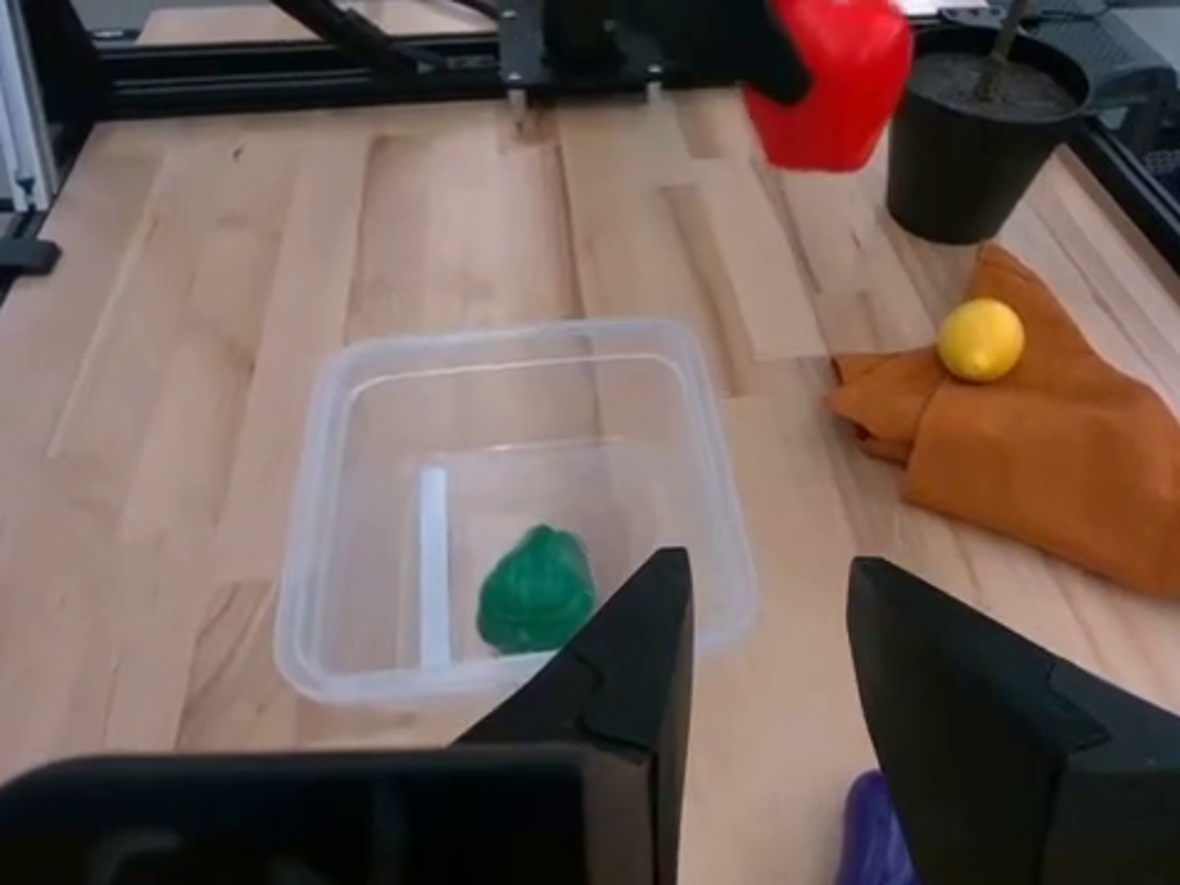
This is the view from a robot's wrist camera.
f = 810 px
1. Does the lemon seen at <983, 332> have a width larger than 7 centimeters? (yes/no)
No.
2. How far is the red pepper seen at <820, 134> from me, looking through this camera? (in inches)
10.1
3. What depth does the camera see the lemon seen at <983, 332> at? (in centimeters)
42.7
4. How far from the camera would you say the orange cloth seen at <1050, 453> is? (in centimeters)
38.0
